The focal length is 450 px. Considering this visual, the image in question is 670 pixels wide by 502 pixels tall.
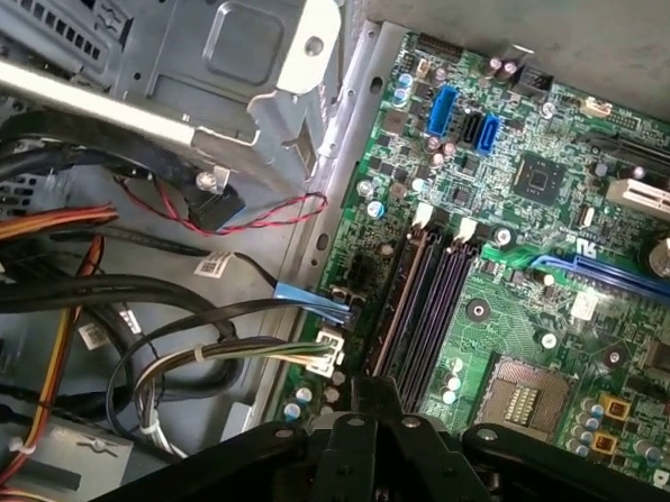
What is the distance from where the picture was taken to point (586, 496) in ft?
0.271

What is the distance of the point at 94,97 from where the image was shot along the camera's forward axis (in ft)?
0.286

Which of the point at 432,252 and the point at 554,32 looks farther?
the point at 432,252

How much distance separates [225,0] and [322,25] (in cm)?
18.7

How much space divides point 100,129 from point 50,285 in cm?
6.5

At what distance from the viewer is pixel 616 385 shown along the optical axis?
226mm

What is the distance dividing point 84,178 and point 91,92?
169 mm

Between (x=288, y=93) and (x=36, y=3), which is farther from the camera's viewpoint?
(x=36, y=3)

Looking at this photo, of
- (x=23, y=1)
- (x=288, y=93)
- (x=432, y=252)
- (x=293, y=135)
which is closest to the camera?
(x=288, y=93)

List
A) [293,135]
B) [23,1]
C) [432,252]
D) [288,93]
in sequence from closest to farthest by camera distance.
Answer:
[288,93] → [293,135] → [23,1] → [432,252]

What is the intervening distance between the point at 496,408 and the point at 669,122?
0.557 feet

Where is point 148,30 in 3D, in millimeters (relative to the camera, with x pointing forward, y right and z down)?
(228, -96, -113)

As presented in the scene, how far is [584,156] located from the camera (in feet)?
0.719

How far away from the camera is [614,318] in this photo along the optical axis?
224mm

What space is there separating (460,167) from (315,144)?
0.261 feet

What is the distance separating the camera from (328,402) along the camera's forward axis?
21.4 centimetres

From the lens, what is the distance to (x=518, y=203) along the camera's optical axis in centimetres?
22.0

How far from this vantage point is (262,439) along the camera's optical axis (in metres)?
0.101

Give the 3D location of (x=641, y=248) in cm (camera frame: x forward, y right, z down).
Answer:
(22.2, 15.6, -0.1)

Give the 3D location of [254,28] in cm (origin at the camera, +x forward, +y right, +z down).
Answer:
(23.1, -4.2, -11.6)

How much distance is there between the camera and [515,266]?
22.2 centimetres

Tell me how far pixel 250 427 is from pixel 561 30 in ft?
0.768

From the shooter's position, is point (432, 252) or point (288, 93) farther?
point (432, 252)
